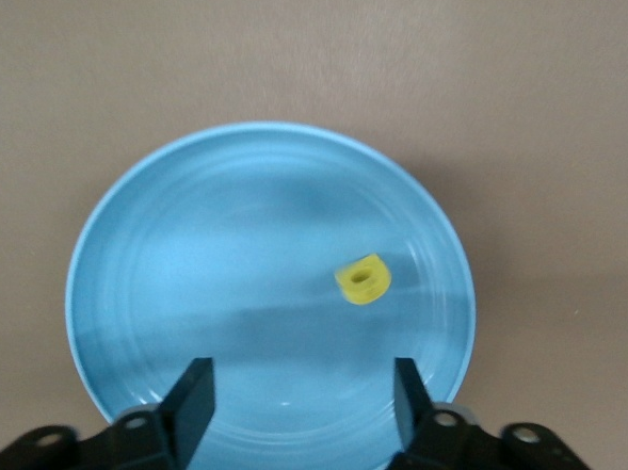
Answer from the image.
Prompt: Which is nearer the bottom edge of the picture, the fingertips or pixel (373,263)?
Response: The fingertips are nearer the bottom of the picture than pixel (373,263).

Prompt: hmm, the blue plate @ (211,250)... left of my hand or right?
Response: left

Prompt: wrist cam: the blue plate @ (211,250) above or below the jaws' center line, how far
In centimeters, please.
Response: 4.2 centimeters up relative to the gripper axis.

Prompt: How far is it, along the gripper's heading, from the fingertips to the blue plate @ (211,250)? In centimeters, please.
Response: 5.1 centimeters along the approach axis.

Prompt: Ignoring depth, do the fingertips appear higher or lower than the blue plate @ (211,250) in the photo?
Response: The fingertips are lower in the photo.

